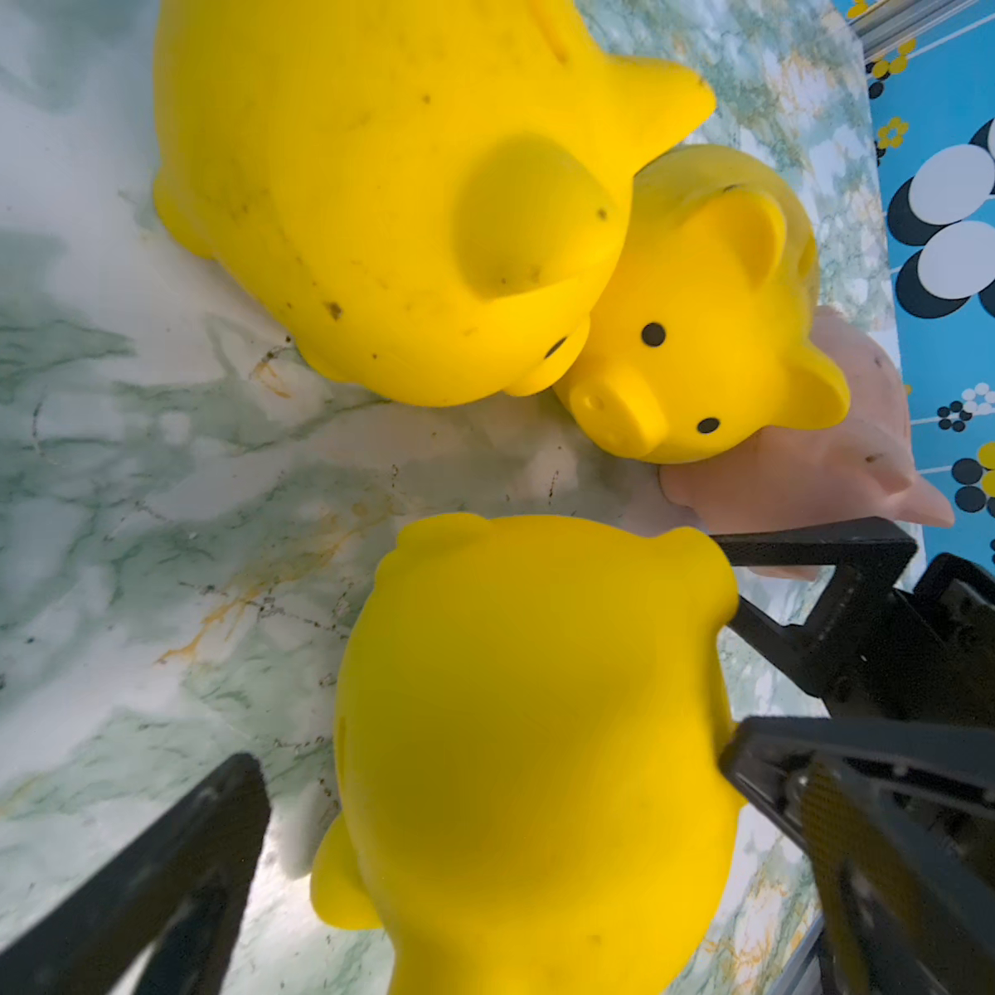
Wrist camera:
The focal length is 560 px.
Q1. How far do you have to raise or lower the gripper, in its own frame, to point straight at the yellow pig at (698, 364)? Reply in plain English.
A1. The TCP, moving up or down in the tool frame to center on the yellow pig at (698, 364), needs to go 3.5 centimeters up.

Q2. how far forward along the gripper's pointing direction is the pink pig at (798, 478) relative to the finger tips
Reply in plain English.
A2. The pink pig at (798, 478) lies ahead of the gripper tips, along the gripper axis, by 14.4 centimeters.

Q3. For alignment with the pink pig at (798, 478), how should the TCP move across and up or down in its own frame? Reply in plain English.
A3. To center the pink pig at (798, 478) on the tool axis, the gripper moves 11.5 centimeters to the right and 2.1 centimeters down.

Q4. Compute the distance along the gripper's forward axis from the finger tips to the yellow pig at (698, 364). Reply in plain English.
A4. Looking down the gripper's axis, the fingertips are behind the yellow pig at (698, 364) by 11.4 centimeters.

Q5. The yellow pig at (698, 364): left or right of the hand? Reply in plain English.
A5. The side of the gripper that the yellow pig at (698, 364) is on is the right.

